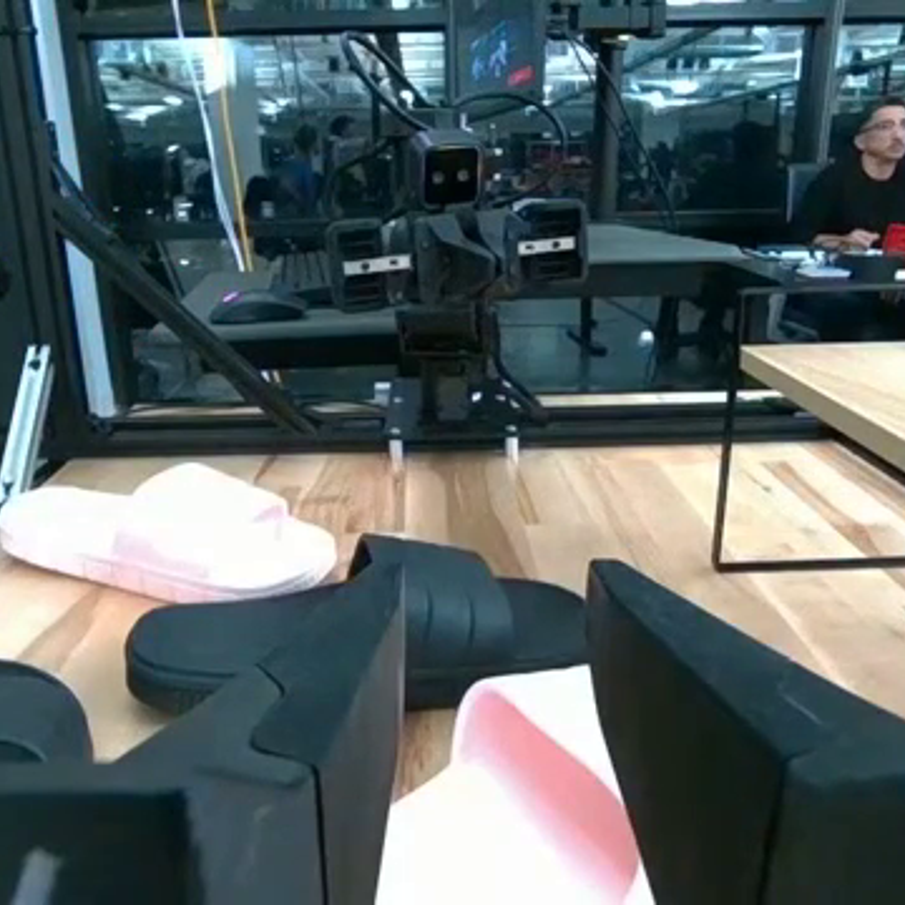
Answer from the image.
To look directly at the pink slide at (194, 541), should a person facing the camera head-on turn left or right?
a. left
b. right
b
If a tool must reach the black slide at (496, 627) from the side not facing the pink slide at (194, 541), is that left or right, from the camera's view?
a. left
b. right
b
